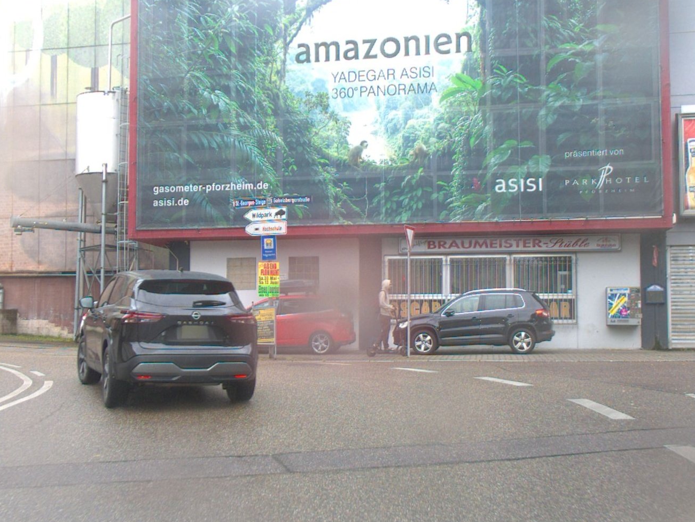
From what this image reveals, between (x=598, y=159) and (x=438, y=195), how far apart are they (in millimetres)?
4493

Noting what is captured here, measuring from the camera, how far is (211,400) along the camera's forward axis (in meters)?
9.65

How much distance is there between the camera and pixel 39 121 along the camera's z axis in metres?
36.8

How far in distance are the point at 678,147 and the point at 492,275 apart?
6230 mm

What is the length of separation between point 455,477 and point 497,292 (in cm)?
1714

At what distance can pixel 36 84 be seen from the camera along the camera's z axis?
3694 cm

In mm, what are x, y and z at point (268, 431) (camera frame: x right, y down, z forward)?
(-792, 1636, 8622)

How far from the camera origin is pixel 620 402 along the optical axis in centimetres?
1047

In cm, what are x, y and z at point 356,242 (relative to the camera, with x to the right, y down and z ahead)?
(26, -55, 2666)

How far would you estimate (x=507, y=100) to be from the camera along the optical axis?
2518cm

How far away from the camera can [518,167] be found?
25.0 metres

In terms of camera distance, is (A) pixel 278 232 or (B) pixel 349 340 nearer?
(A) pixel 278 232

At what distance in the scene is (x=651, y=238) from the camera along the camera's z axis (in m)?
25.3

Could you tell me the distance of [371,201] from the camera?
84.0 ft

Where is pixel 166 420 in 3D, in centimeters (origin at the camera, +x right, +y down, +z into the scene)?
(-199, 166, 937)

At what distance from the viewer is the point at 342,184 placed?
2573 cm

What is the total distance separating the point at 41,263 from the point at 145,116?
489 inches

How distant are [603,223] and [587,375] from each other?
11592 millimetres

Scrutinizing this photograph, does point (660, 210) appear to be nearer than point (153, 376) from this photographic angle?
No

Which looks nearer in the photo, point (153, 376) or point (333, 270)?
point (153, 376)

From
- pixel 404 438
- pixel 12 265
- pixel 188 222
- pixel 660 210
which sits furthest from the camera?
pixel 12 265

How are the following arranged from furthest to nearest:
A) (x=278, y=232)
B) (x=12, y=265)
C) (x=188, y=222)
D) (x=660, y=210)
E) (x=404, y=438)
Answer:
(x=12, y=265), (x=188, y=222), (x=660, y=210), (x=278, y=232), (x=404, y=438)

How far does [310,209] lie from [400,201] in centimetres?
269
